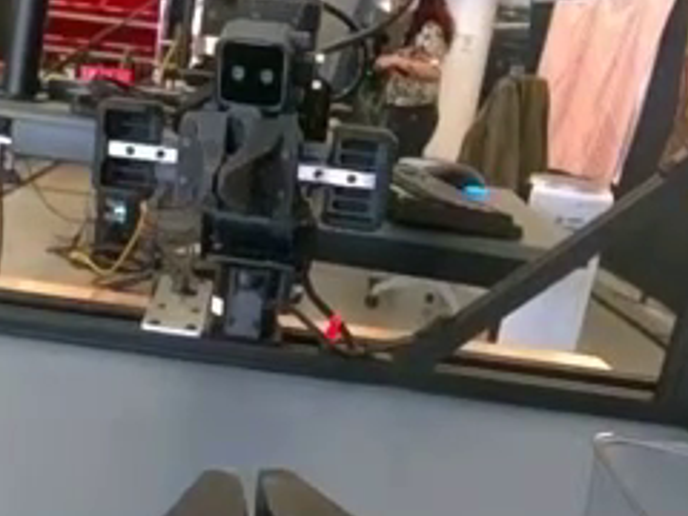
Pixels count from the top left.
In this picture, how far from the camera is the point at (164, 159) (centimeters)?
60.8
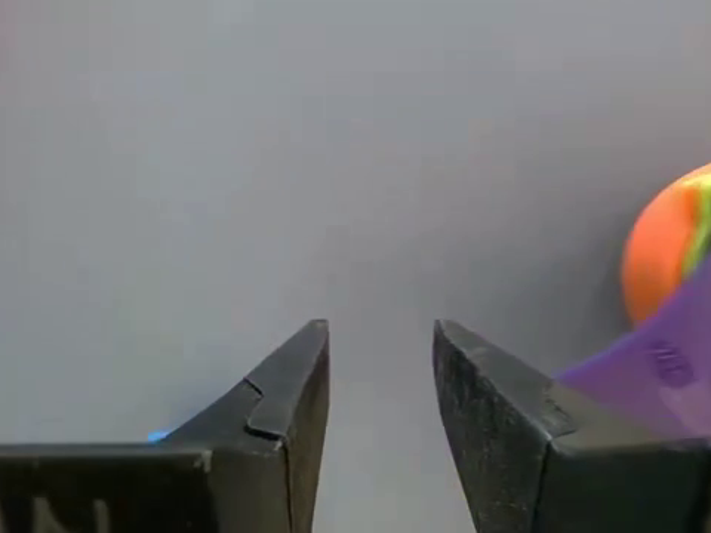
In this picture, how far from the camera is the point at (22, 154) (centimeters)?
22.6
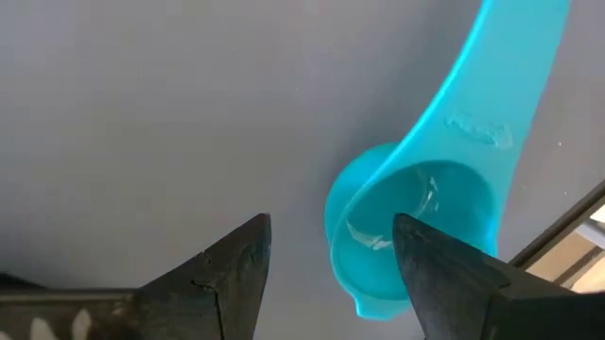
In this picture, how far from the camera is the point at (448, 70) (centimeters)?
12.0
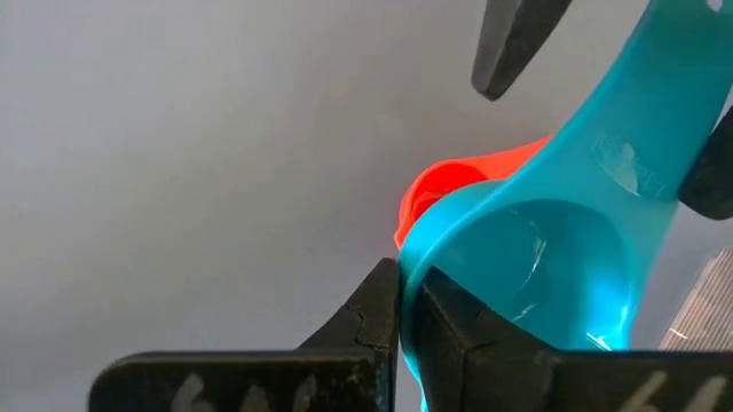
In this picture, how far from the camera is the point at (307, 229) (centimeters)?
21.1
